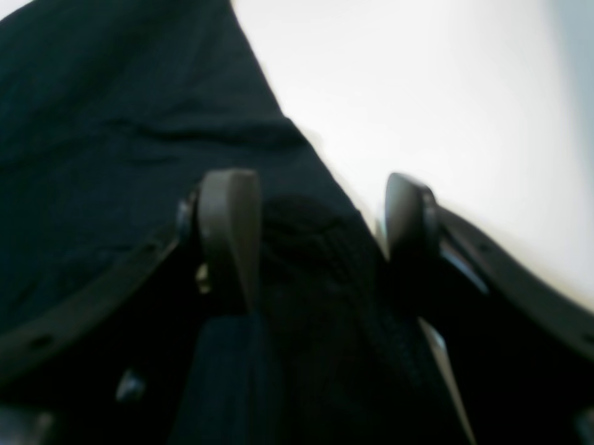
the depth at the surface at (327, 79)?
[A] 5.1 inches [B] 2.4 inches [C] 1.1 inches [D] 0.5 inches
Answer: A
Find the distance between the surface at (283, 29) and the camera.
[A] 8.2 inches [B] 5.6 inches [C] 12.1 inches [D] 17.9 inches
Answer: B
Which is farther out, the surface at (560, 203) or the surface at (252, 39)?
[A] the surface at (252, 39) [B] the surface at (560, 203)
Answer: A
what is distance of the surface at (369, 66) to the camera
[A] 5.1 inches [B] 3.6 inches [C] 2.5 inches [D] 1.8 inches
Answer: A
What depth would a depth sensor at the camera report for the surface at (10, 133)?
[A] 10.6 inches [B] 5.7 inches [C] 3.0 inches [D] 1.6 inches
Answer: B
